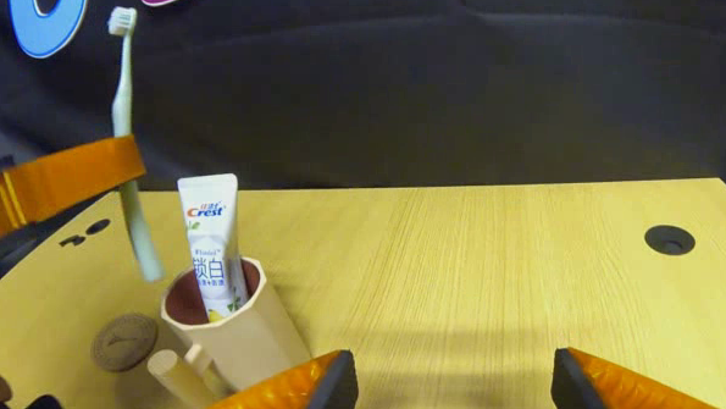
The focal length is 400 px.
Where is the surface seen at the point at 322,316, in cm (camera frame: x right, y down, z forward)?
(-3.8, 10.8, 32.4)

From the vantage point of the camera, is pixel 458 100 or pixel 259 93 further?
pixel 259 93

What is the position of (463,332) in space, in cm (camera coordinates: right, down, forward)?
(7.1, 11.0, 27.3)

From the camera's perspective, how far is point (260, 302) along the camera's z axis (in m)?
0.23

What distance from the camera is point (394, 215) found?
45.8 centimetres

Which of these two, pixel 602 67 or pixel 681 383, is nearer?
pixel 681 383

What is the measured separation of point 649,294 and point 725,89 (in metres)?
0.30

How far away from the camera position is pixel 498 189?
46.1cm

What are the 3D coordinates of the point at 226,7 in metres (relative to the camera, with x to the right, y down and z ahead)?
(-0.171, -0.247, 0.382)

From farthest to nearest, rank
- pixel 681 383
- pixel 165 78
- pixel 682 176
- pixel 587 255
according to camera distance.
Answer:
1. pixel 165 78
2. pixel 682 176
3. pixel 587 255
4. pixel 681 383

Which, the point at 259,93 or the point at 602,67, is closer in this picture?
the point at 602,67

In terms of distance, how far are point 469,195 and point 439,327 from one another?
0.745 ft

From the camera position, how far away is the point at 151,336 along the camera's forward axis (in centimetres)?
33.3

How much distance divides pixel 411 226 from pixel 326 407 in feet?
1.08

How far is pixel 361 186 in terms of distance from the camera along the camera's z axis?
53.9 centimetres

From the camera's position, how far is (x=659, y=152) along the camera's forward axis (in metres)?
0.37

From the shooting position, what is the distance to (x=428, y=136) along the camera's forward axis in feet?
1.48

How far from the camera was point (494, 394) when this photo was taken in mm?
216

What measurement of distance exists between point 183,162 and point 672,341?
0.69m

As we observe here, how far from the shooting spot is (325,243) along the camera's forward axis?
17.04 inches

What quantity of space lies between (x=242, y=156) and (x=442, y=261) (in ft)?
1.16

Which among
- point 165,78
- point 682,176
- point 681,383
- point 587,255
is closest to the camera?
point 681,383

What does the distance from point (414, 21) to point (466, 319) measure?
0.32 m
